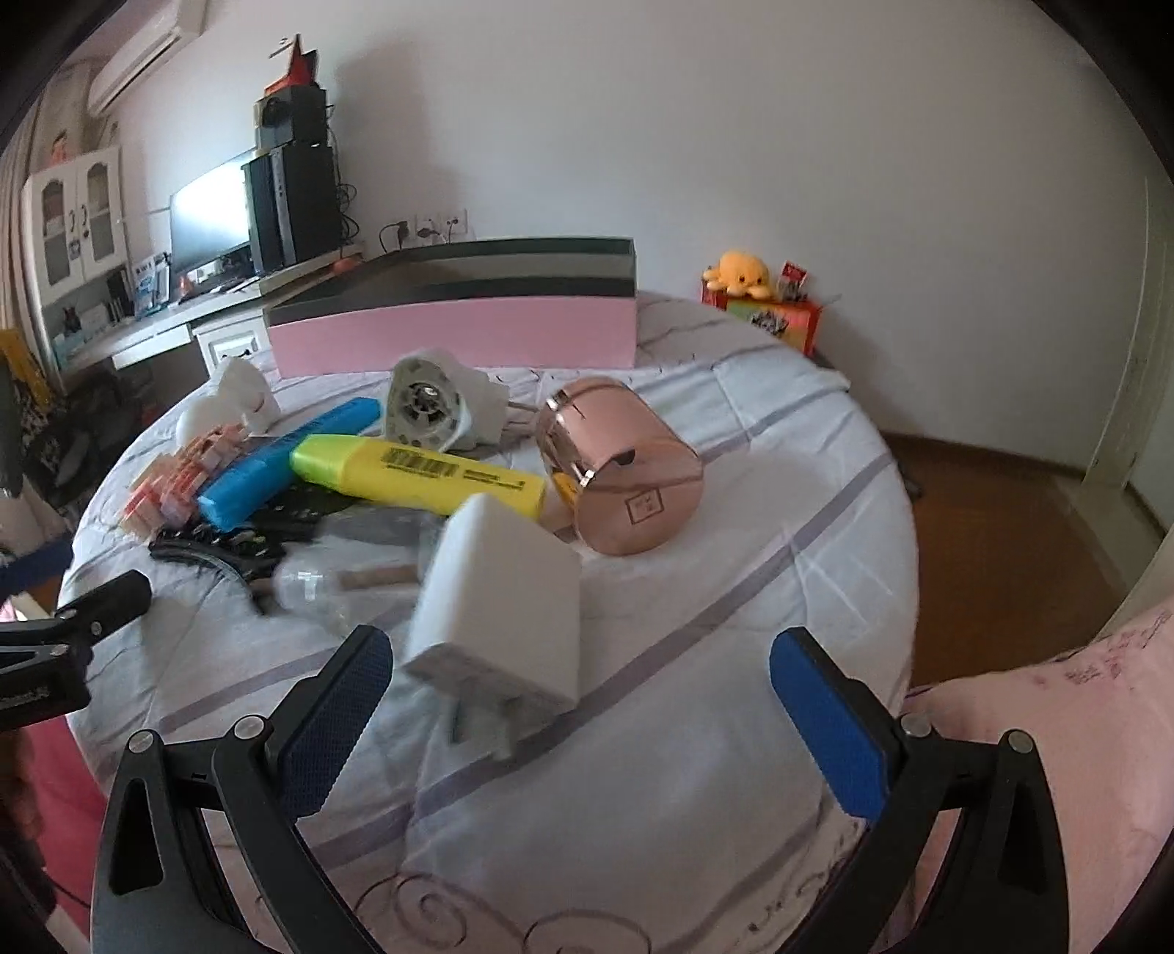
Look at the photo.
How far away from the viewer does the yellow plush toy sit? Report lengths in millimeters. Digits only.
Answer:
1043
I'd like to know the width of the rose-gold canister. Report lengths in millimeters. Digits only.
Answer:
42
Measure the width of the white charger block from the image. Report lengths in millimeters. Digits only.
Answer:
41
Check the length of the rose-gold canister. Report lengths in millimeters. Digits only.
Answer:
67
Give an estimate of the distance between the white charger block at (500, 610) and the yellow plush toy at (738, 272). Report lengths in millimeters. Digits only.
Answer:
1225
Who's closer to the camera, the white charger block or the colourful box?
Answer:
white charger block
